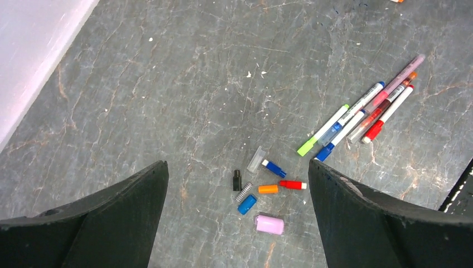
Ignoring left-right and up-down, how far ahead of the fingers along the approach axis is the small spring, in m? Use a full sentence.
To be level with the small spring, the gripper must still advance 0.103 m.
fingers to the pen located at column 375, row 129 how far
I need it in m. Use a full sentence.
Measured from the fingertips, the pen located at column 375, row 129 is 0.293 m away.
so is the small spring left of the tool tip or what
no
